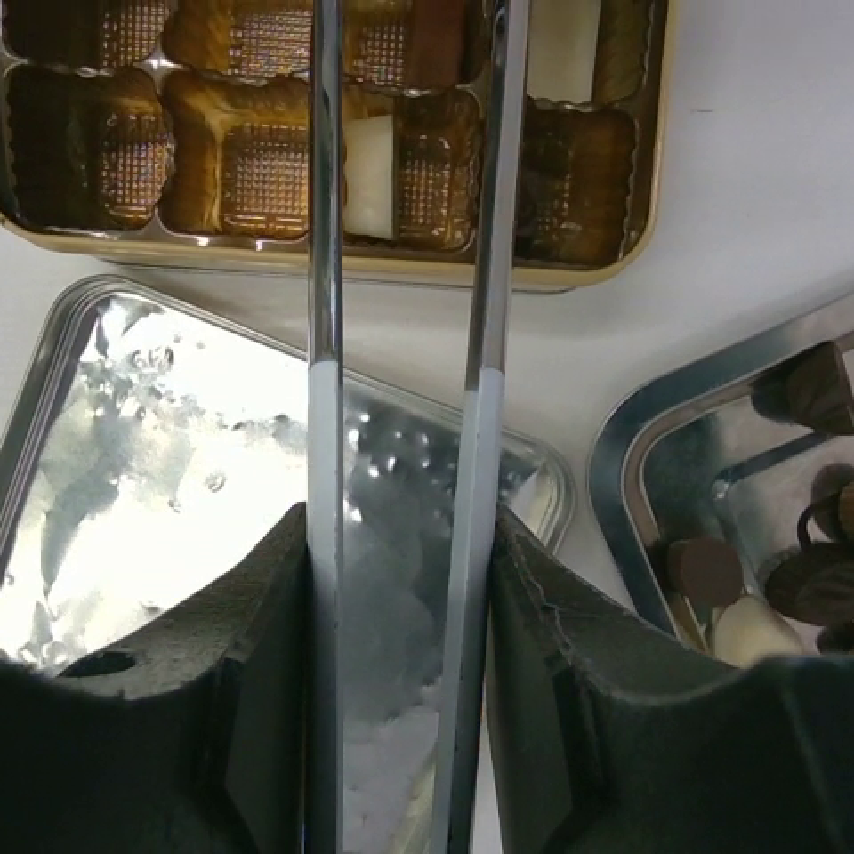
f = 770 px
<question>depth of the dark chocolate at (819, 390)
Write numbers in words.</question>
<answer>Twenty-four centimetres.</answer>
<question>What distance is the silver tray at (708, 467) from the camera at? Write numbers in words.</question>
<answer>Twenty-seven centimetres.</answer>
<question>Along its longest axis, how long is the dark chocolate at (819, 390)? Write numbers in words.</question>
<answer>Three centimetres.</answer>
